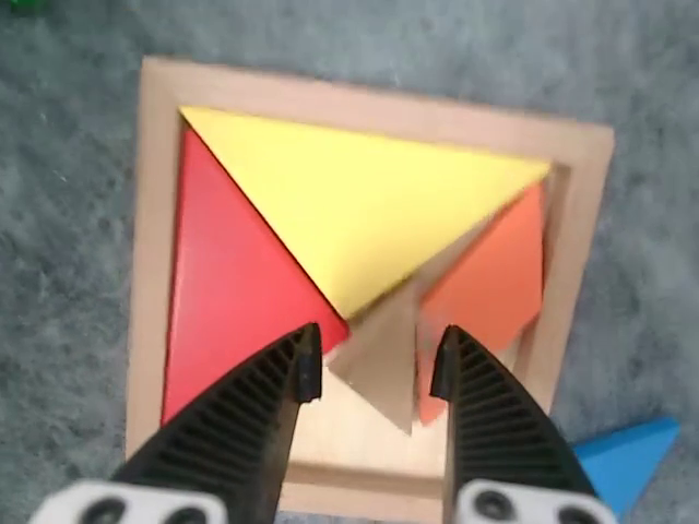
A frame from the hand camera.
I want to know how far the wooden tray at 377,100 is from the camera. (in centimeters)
13.0 centimeters

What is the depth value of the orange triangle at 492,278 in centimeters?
14.0 centimeters

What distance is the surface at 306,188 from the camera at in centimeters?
13.4 centimeters

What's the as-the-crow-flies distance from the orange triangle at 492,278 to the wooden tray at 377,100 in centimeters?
5.8 centimeters

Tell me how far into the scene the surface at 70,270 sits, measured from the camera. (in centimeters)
14.7 centimeters

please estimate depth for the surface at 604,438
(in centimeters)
15.8 centimeters

